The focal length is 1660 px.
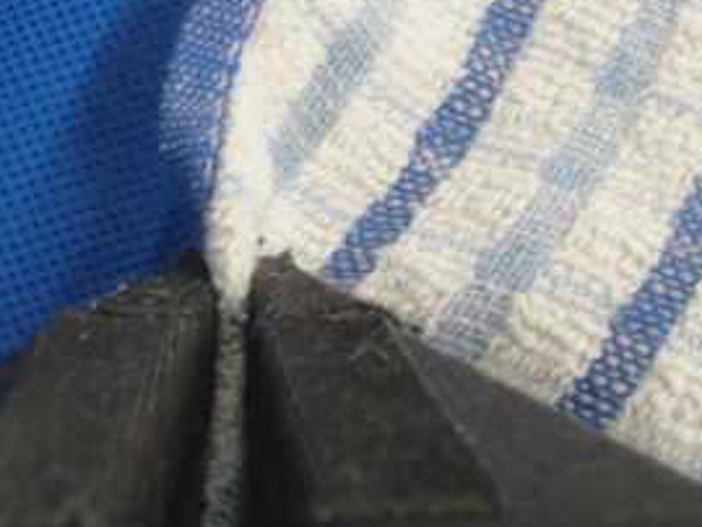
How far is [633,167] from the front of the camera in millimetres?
155

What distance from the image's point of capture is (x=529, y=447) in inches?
3.67

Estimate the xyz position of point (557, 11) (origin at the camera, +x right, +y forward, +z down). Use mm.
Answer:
(20, 159, -24)

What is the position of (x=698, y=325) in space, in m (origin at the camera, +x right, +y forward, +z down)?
(0.030, 0.149, 0.005)

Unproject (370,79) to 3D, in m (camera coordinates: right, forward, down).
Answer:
(0.002, 0.156, -0.017)

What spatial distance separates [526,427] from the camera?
9.8cm

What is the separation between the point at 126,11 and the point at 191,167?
16 mm

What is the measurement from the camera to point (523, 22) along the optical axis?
6.24 inches

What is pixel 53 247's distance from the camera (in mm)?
132

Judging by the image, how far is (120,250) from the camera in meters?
0.15

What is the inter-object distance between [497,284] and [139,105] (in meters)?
0.04

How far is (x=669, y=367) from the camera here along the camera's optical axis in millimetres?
147

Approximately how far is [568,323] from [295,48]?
36mm

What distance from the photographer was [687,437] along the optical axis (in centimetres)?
14.6

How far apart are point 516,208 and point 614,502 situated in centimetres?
7.2

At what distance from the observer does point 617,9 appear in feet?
0.52

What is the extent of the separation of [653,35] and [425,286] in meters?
0.03

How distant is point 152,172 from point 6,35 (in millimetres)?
24
